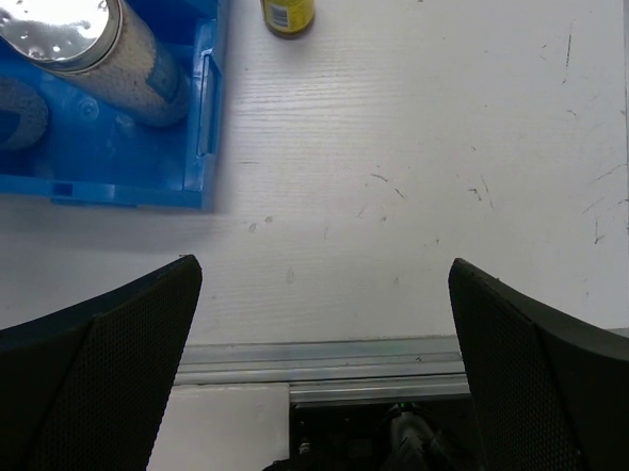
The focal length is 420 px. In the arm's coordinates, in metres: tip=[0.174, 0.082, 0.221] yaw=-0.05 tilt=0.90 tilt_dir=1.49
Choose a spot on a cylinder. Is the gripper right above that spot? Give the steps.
Cylinder: at (67, 20)
Spot straight below the gripper: (322, 243)
Offset right in the picture ≈ -0.126 m
Offset up in the picture ≈ 0.114 m
Picture right, in the arm's axes = (cos(yaw), sin(yaw)) = (cos(-0.05), sin(-0.05)) = (0.999, -0.050)
Picture up, in the arm's axes = (-sin(yaw), cos(yaw)) = (0.050, 0.999)
Move = offset right * picture right + offset up * picture up = -0.126 * (0.999, -0.050) + 0.114 * (0.050, 0.999) = (-0.120, 0.120) m
Goal = tip + move = (0.174, 0.082) + (-0.120, 0.120) = (0.054, 0.202) m
Length of the move = sqrt((-0.120)^2 + 0.120^2) = 0.170 m
Lined up (within 0.02 m)? 0.170 >= 0.02, so no
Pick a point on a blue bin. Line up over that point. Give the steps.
Blue bin: at (96, 157)
Spot straight below the gripper: (322, 243)
Offset right in the picture ≈ -0.192 m
Offset up in the picture ≈ 0.071 m
Picture right, in the arm's axes = (cos(yaw), sin(yaw)) = (cos(-0.05), sin(-0.05)) = (0.999, -0.050)
Picture up, in the arm's axes = (-sin(yaw), cos(yaw)) = (0.050, 0.999)
Move = offset right * picture right + offset up * picture up = -0.192 * (0.999, -0.050) + 0.071 * (0.050, 0.999) = (-0.188, 0.081) m
Goal = tip + move = (0.174, 0.082) + (-0.188, 0.081) = (-0.014, 0.163) m
Length of the move = sqrt((-0.188)^2 + 0.081^2) = 0.205 m
Lined up already (within 0.02 m)? 0.205 >= 0.02, so no
